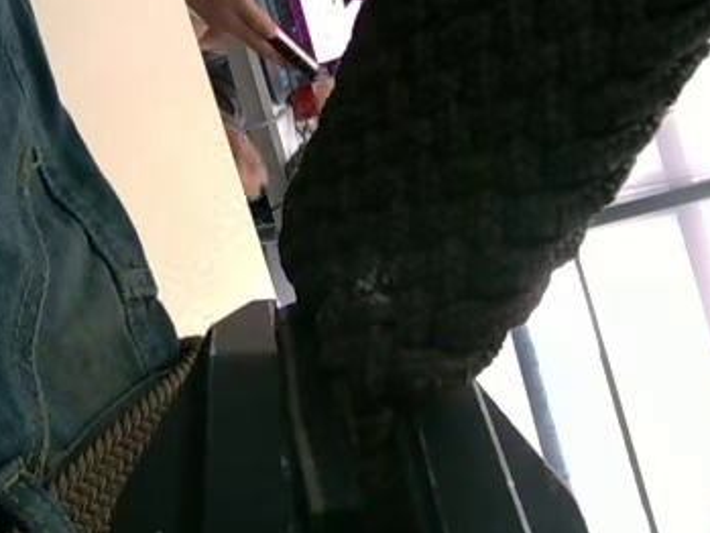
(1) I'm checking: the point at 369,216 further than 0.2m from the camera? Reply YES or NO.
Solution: NO
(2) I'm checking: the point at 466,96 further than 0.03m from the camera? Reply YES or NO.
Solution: YES
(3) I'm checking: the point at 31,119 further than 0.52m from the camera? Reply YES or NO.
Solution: NO
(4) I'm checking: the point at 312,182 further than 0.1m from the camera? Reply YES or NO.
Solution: NO
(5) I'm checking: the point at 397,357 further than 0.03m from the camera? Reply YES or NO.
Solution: YES
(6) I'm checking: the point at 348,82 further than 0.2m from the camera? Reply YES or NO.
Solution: NO
